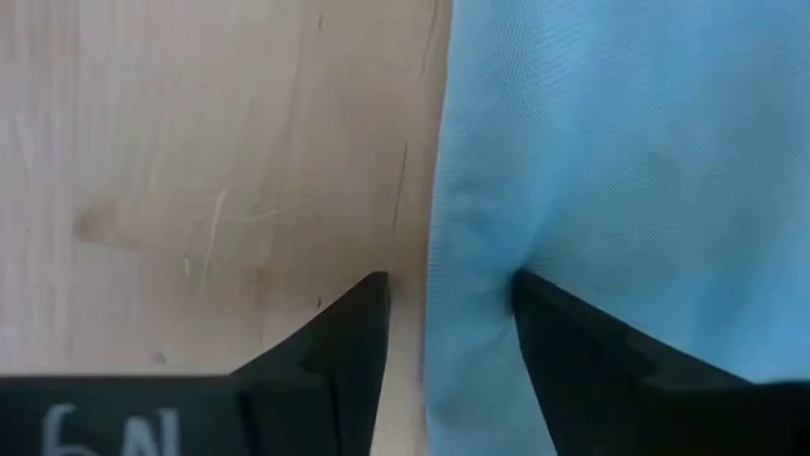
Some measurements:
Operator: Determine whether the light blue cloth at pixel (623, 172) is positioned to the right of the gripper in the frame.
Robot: Yep
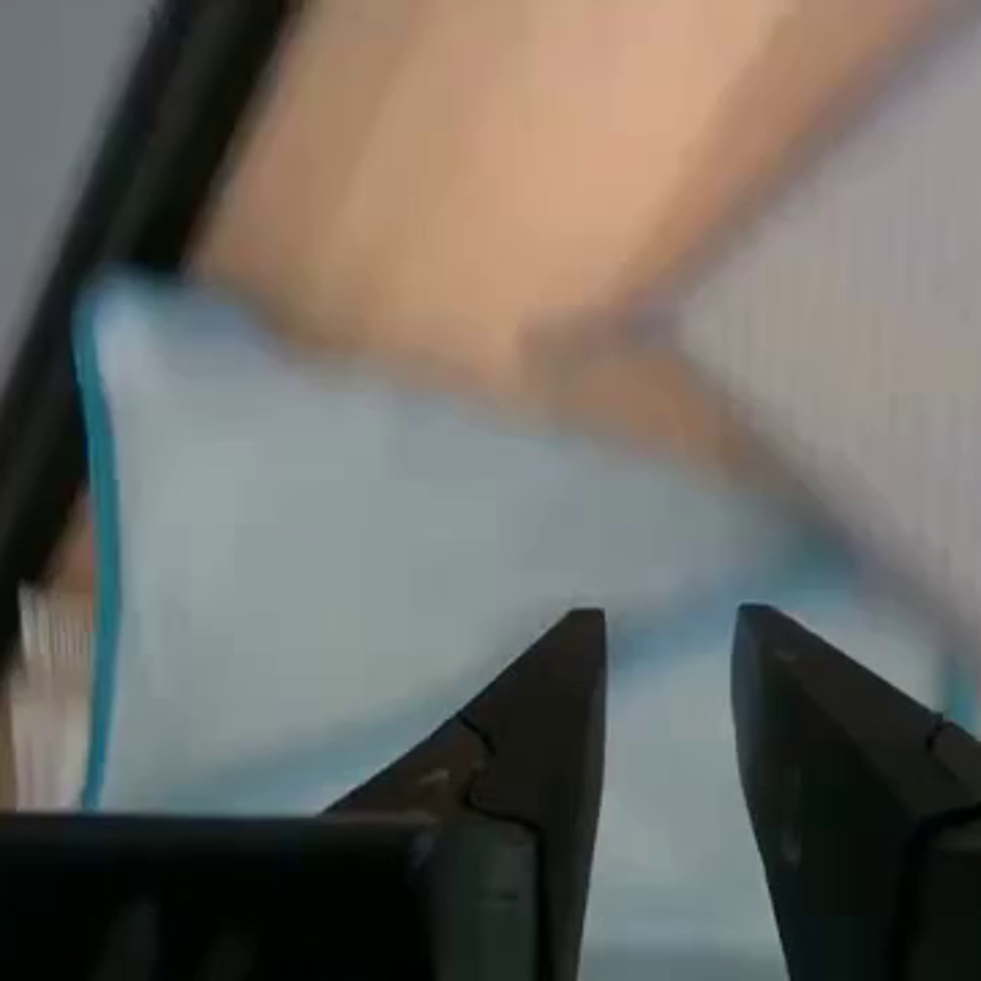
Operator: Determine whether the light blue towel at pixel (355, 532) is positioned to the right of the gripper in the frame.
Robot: Nope
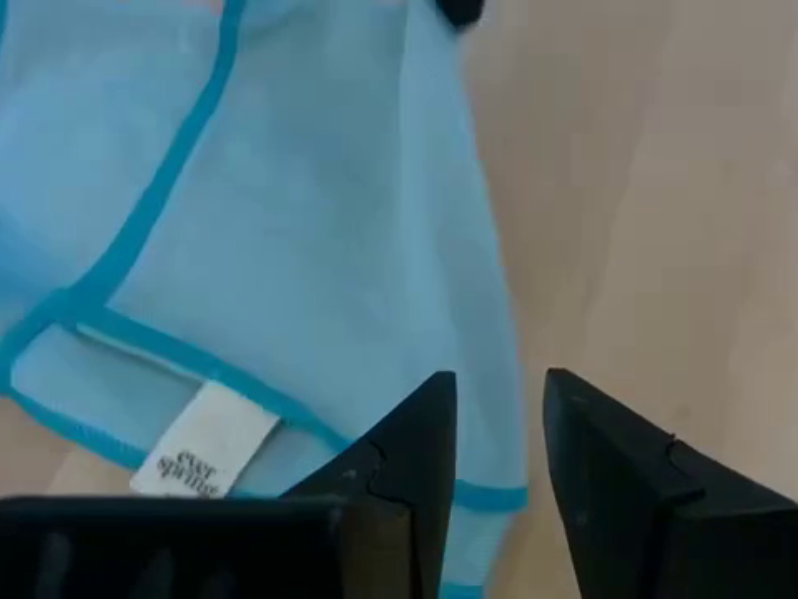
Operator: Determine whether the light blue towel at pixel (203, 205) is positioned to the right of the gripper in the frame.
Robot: Nope
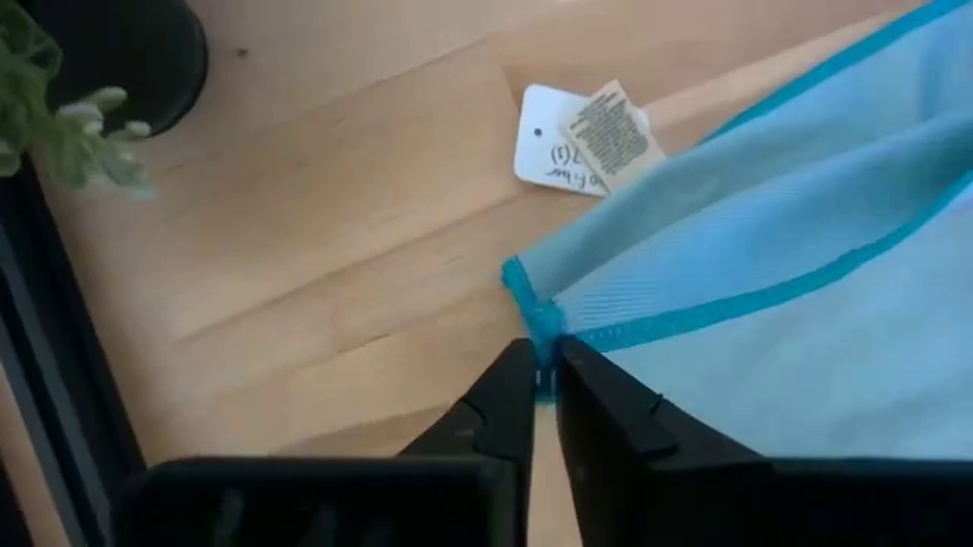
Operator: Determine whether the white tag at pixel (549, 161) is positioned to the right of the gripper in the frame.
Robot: Yep
